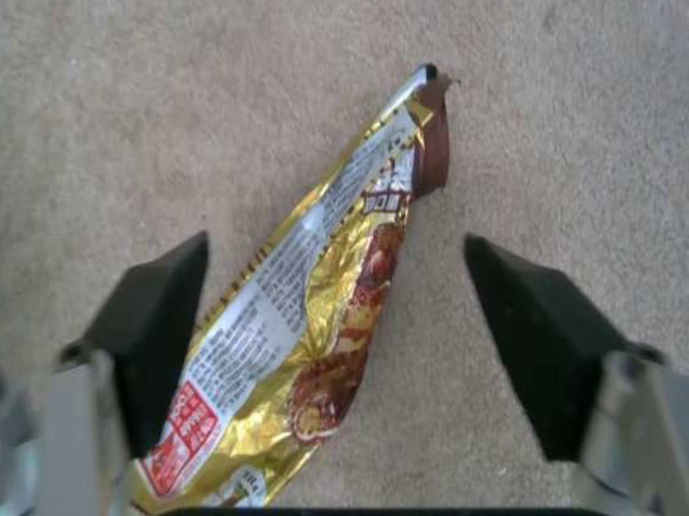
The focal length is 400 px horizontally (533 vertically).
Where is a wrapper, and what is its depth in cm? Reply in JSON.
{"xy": [302, 315], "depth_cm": 18.8}
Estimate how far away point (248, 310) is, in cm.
19.0
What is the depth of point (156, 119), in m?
0.22
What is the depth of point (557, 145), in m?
0.22
